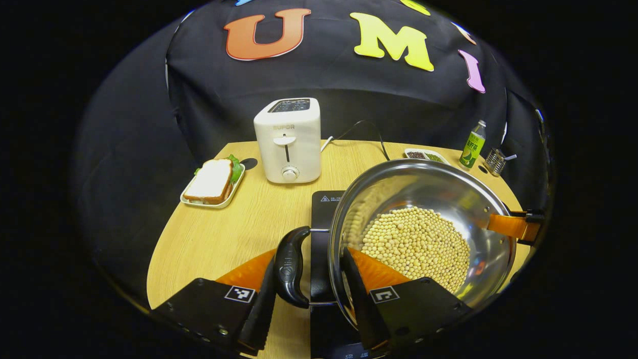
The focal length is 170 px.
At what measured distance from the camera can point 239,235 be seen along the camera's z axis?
0.23 m

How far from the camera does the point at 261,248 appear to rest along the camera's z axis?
0.21 metres

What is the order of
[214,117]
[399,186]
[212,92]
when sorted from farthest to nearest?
[214,117]
[212,92]
[399,186]

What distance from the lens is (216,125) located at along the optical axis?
1.538 feet

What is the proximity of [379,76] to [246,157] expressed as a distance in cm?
49.9

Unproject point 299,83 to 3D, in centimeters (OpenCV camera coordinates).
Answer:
(-5.7, -33.0, 41.1)

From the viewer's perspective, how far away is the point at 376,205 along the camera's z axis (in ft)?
0.64

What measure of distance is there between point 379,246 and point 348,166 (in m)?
0.25

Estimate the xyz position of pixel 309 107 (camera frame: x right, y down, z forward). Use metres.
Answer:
(-0.018, -0.158, 0.283)

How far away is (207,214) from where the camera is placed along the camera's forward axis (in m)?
0.25

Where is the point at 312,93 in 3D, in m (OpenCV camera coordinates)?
(-0.020, -0.300, 0.437)

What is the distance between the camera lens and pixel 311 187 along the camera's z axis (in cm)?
32.0

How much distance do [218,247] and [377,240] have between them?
237 millimetres

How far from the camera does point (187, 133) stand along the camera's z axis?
461mm

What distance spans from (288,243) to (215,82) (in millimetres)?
574

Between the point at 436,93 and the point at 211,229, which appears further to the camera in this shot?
the point at 436,93

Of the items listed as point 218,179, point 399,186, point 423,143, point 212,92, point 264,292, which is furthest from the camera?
point 423,143

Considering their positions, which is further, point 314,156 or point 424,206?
point 314,156

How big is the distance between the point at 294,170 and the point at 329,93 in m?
0.33

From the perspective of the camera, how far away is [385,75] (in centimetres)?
39.2

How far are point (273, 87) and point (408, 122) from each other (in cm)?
48.9

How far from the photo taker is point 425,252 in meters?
0.15

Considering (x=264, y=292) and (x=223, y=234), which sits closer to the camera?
(x=264, y=292)
